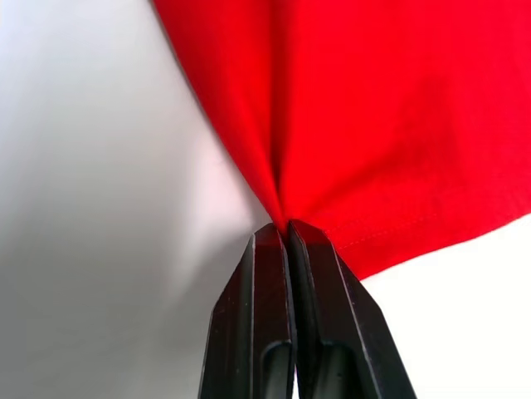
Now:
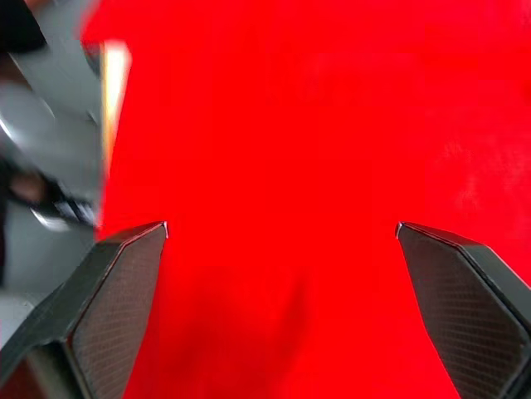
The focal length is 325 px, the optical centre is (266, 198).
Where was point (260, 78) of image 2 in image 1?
out of view
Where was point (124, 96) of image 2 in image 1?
out of view
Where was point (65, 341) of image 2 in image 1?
on the gripper
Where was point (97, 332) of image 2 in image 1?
on the gripper
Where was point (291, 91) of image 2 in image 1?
out of view
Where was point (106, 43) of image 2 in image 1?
out of view
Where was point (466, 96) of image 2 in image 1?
out of view
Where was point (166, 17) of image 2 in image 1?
out of view
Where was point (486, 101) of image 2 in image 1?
out of view
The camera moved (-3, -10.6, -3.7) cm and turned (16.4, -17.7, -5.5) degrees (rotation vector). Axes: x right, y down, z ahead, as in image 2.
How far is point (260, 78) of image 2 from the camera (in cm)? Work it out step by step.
In image 1: out of view, so can't triangulate
Depth by eye ~ 20.8 cm
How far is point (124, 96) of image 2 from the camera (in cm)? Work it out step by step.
In image 1: out of view, so can't triangulate
Depth by eye ~ 19.0 cm
